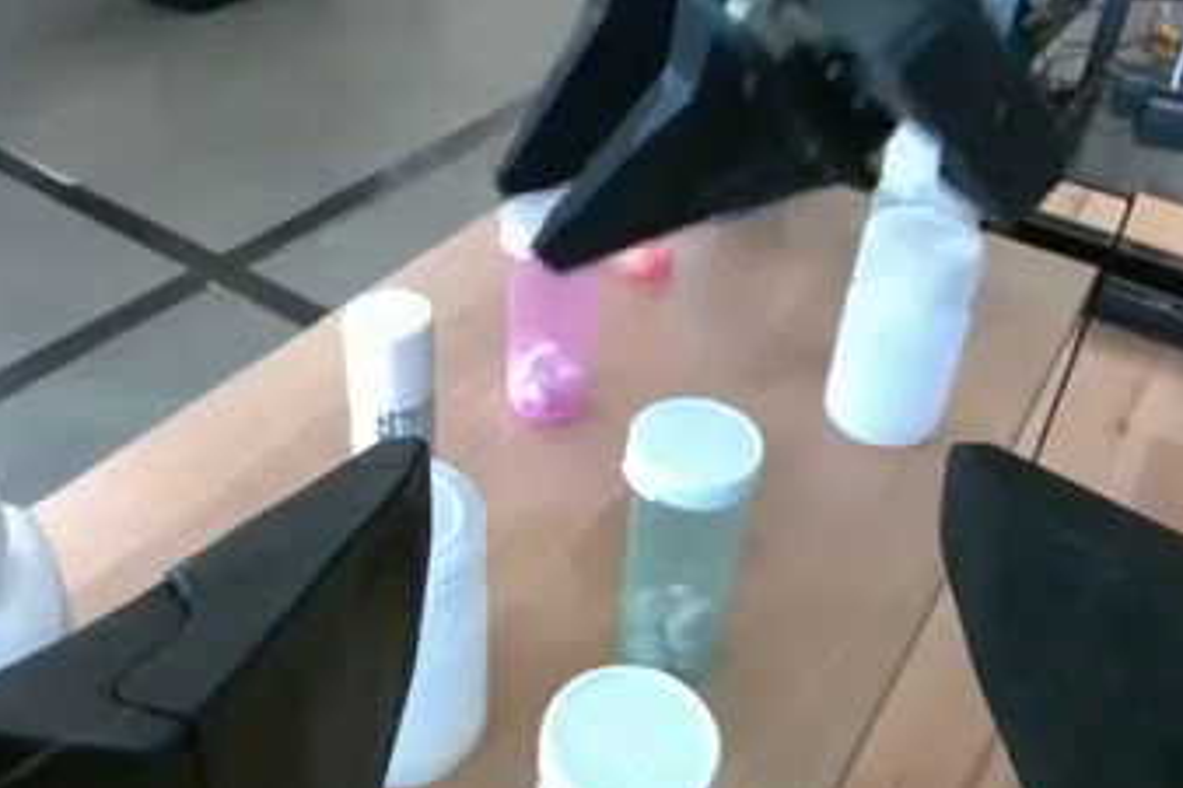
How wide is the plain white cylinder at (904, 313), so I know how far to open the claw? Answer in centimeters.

Around 3 cm across.

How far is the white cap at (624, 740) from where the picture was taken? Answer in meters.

It's 0.16 m away.

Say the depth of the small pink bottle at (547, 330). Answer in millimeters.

Roughly 309 mm.

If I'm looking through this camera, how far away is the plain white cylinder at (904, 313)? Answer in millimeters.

Estimated at 300 mm.

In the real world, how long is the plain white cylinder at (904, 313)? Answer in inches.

Looks like 3 in.

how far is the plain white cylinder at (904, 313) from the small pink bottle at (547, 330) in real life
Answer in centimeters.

It comes to 10 cm.

